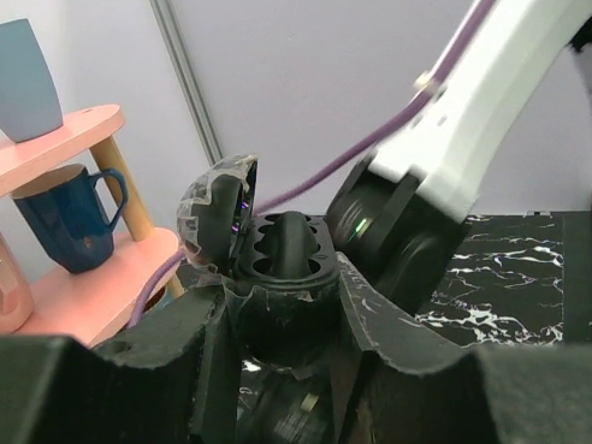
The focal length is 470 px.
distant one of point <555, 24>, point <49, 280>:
Point <49, 280>
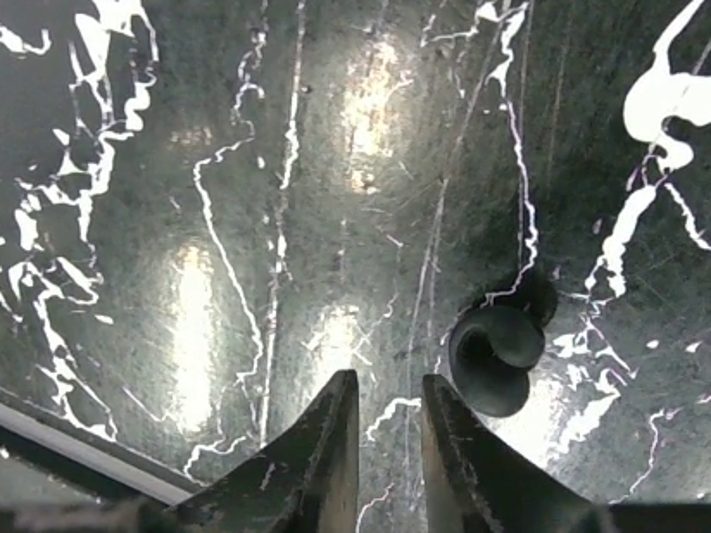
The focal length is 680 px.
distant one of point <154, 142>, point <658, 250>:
Point <154, 142>
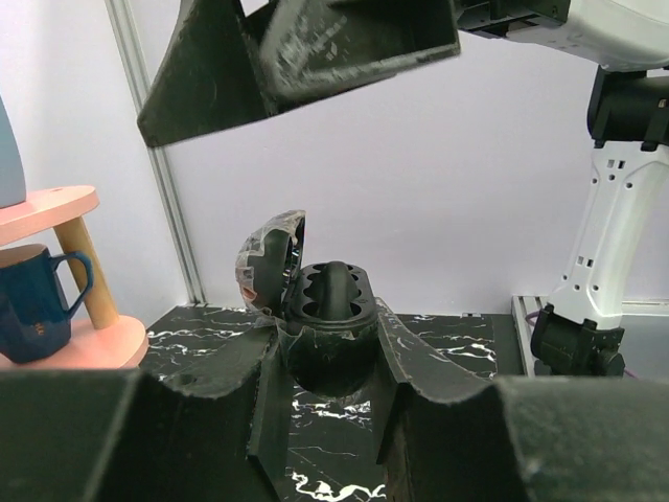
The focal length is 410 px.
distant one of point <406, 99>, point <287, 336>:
Point <406, 99>
